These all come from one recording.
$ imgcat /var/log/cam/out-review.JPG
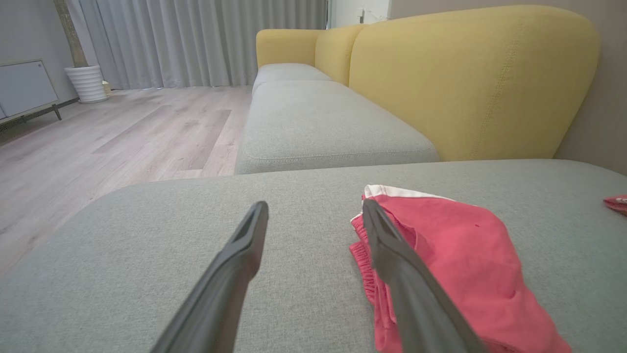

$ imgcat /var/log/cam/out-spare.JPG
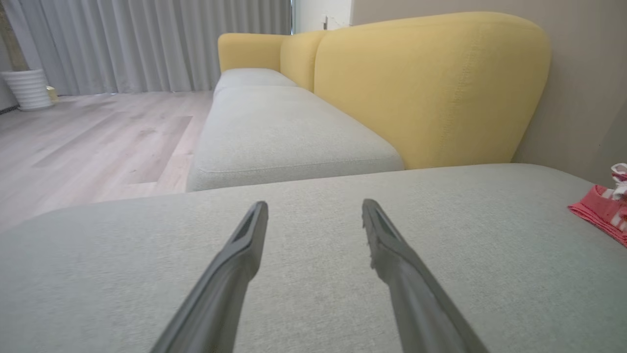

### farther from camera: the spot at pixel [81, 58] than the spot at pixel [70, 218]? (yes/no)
yes

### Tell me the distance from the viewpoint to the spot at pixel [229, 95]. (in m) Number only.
1.13

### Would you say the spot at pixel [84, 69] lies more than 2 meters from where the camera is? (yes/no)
yes

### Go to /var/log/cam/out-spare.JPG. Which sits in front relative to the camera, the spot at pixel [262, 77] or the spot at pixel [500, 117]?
spot at pixel [500, 117]

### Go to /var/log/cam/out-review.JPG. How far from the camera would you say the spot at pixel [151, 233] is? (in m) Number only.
0.30

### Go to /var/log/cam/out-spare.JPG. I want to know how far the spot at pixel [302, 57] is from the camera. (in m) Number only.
1.66

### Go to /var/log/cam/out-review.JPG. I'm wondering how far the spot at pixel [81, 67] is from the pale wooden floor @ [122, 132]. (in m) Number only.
1.54

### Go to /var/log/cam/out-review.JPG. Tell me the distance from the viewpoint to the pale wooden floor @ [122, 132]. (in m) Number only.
1.73

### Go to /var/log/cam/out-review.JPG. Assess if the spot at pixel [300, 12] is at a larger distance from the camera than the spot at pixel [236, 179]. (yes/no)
yes

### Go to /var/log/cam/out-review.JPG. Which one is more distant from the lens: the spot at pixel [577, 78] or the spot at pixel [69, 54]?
spot at pixel [69, 54]

